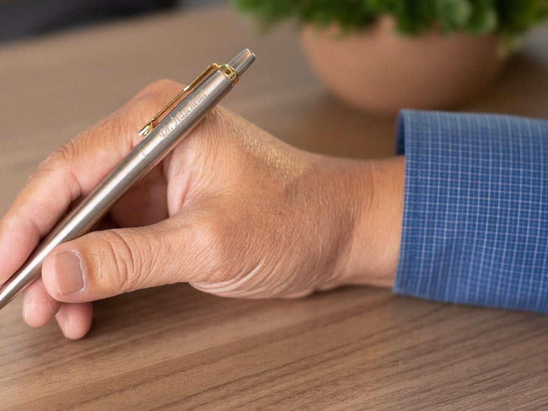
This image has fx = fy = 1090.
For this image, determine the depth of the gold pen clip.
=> Estimated at 37.7 cm.
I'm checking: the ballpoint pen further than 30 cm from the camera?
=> Yep.
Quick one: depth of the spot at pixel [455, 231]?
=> About 39.3 cm.
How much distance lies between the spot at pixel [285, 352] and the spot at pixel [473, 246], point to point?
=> 8.4 cm
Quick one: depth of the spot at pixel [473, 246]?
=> The spot at pixel [473, 246] sits about 39.3 cm away.
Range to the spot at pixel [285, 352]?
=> Estimated at 36.3 cm.
